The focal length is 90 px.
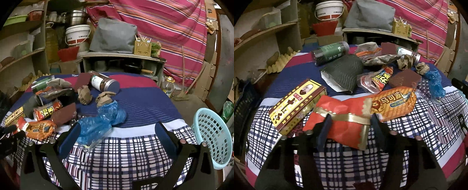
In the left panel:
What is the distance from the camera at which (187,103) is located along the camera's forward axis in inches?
41.59

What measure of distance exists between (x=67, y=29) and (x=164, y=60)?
102.8 cm

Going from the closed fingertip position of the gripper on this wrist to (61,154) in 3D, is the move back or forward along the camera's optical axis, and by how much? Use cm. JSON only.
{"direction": "back", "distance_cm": 7.5}

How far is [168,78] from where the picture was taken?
37.94 inches

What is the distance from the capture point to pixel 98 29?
2.290 feet

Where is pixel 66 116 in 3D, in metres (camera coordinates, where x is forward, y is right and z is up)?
(0.184, -0.118, -0.048)

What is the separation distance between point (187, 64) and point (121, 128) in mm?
1449

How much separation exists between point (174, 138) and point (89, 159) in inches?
5.69

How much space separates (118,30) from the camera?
2.135 ft

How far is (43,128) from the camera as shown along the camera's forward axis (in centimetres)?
15.3

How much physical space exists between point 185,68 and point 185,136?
1365 mm

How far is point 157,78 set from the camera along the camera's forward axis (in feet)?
2.635

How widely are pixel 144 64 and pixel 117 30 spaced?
0.431 metres

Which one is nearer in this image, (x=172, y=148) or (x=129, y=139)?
(x=172, y=148)

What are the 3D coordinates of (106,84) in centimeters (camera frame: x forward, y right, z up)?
(26.7, -3.1, 3.3)

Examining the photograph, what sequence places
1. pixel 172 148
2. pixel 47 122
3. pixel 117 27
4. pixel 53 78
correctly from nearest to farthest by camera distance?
1. pixel 172 148
2. pixel 47 122
3. pixel 53 78
4. pixel 117 27

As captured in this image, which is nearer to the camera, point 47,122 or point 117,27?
point 47,122

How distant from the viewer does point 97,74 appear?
0.318 meters

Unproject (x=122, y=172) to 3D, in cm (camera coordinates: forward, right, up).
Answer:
(11.1, 0.9, -12.9)

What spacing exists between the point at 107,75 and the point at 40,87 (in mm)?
323

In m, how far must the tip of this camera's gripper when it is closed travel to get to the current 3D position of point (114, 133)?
0.071

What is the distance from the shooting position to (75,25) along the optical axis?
25.63 inches

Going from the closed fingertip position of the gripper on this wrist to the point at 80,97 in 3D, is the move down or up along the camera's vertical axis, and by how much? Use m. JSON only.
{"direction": "up", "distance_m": 0.032}

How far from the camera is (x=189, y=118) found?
0.824 m

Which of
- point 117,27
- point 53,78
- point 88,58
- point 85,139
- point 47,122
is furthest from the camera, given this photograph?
point 88,58

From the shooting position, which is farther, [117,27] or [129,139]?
[117,27]

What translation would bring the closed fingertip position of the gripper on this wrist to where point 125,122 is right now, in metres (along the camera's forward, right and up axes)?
(0.080, 0.018, -0.027)
